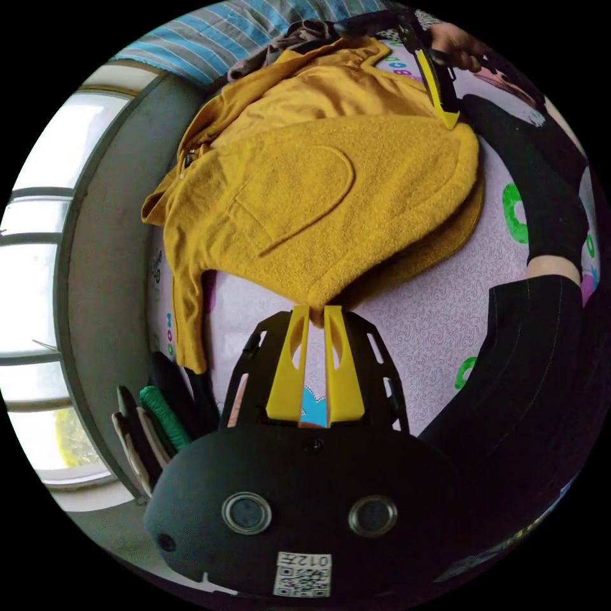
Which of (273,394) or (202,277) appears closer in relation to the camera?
(273,394)

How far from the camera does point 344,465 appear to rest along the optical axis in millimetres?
42

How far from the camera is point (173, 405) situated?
1.342 ft

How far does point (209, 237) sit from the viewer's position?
0.931 feet

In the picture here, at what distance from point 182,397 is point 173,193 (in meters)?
0.61

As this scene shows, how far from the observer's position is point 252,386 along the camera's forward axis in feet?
0.23

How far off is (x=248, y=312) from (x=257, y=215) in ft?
0.50

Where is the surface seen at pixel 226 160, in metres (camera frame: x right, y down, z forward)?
(-0.168, -0.314, 0.271)

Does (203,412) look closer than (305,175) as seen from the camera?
No

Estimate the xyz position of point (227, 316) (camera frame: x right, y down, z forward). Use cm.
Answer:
(-14.9, 0.8, 31.4)

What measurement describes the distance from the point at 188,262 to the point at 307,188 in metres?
0.30

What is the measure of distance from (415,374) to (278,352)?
172 mm

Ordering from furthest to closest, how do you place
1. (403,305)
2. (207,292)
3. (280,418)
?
1. (207,292)
2. (403,305)
3. (280,418)

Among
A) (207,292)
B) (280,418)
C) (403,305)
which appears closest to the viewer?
(280,418)

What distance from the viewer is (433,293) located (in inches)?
6.39

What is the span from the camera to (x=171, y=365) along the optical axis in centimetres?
47.5

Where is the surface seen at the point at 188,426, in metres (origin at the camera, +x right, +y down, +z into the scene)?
(-0.362, 0.348, 0.402)

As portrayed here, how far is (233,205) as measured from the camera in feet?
0.85

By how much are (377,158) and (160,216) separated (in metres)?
0.65

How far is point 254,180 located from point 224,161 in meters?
0.15

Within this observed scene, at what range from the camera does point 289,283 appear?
21.2cm

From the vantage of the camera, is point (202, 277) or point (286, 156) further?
point (202, 277)

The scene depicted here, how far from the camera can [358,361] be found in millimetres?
82
